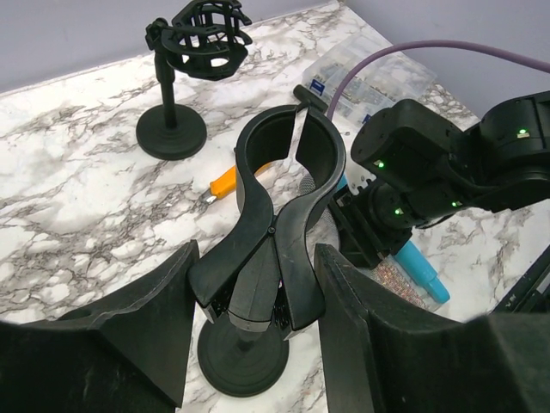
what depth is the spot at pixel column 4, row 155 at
47.6 cm

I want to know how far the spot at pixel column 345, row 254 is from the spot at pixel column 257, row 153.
30.7 cm

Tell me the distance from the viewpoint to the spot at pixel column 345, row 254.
44.1 cm

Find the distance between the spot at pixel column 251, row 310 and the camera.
11.8 cm

